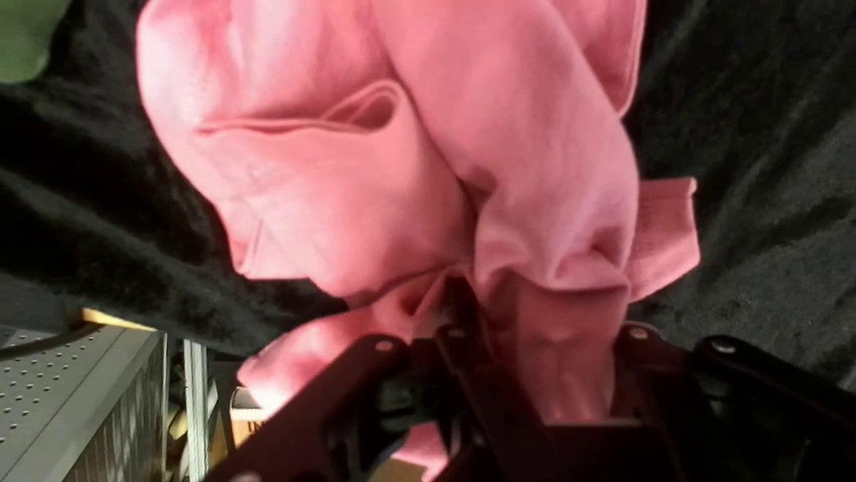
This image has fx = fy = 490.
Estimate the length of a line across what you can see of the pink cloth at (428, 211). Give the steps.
Actual size ≈ 14.5 cm
Opposite edges: (218, 211), (691, 211)
Apparent size = 691 - 218 = 473 px
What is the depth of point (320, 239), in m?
0.142
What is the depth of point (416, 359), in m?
0.123
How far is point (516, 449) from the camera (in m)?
0.078
